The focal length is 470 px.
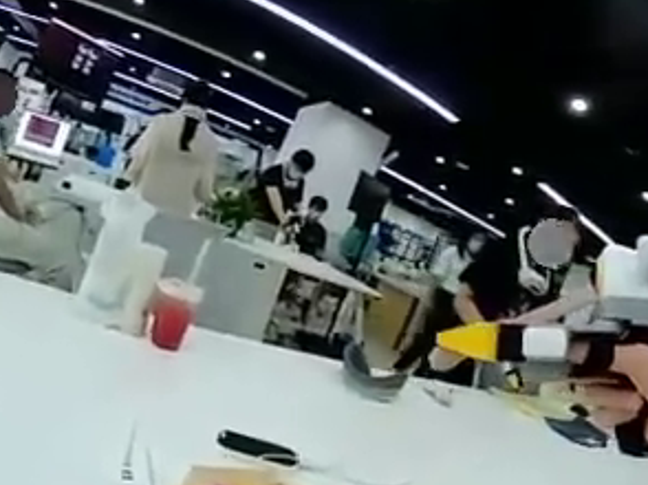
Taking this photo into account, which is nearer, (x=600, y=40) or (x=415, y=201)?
(x=600, y=40)

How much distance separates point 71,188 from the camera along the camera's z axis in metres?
2.449

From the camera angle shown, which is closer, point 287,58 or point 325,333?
point 325,333

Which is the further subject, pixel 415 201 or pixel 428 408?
pixel 415 201

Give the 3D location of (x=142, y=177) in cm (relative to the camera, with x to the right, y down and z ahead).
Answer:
(-94.1, -35.2, 226.0)

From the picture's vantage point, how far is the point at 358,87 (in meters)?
5.698

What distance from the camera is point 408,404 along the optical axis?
3.542 ft

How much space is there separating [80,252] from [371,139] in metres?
4.456

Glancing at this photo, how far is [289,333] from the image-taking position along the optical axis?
13.716 feet

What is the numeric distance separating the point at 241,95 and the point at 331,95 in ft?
4.385

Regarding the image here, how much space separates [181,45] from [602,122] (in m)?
5.259

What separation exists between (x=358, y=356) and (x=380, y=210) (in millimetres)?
3120

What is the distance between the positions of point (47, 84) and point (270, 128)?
4502 mm

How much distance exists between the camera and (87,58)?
2.408 m

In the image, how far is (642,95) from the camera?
2.751 m

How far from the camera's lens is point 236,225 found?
3.285 meters

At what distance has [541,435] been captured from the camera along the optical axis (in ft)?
3.855

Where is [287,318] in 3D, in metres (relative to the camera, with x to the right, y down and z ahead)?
(-0.363, 0.731, 4.517)

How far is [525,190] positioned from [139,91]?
557.1 centimetres

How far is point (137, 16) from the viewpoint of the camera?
503.4 cm

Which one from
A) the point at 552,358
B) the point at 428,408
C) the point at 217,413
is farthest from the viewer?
the point at 428,408

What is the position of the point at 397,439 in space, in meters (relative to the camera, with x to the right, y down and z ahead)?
(0.136, 0.383, 0.843)

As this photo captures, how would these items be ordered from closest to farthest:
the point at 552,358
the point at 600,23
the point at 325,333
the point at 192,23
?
the point at 552,358
the point at 600,23
the point at 325,333
the point at 192,23
